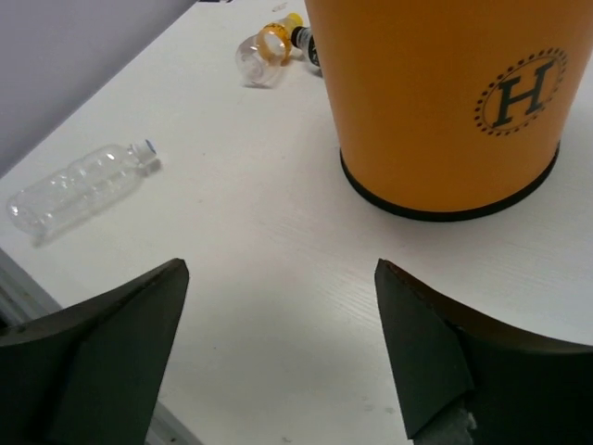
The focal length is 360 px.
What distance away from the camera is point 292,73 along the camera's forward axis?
1.897 ft

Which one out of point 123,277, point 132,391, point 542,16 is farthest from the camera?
point 123,277

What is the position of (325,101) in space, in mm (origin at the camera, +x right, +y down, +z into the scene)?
(41, -180, 516)

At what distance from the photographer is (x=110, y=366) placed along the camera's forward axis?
0.289ft

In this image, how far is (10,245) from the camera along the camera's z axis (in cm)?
54.8

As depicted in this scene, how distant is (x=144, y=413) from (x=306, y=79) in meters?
0.538

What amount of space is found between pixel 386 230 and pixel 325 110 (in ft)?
0.713

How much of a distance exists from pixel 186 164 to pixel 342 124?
0.273 m

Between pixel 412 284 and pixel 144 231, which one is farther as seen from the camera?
pixel 144 231

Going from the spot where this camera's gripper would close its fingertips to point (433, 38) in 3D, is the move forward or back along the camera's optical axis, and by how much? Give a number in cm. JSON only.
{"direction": "forward", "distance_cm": 6.8}

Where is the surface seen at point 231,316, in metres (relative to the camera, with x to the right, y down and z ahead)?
(-0.067, 0.091, 0.371)

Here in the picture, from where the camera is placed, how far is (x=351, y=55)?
25.7 centimetres

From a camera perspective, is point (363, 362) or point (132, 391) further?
point (363, 362)

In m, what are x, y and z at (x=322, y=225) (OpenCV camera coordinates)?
(0.029, -0.002, 0.400)

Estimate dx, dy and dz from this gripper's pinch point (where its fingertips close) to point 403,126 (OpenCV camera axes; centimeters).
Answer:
(8.9, -9.6, 13.2)

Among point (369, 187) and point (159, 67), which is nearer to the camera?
point (369, 187)

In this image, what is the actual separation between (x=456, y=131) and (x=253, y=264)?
238mm

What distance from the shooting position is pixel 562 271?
30.3 cm

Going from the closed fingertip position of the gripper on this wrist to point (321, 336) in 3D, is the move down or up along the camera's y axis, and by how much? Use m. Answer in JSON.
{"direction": "down", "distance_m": 0.083}

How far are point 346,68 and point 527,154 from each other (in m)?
0.172

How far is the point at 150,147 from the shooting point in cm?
52.7

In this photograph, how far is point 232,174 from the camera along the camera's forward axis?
488mm

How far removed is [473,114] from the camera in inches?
10.15

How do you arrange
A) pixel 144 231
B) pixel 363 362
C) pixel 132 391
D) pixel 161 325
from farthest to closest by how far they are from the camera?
pixel 144 231 > pixel 363 362 > pixel 161 325 > pixel 132 391

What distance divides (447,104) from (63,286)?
0.488 m

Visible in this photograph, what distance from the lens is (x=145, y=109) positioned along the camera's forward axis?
0.649m

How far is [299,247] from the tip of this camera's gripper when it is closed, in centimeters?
24.4
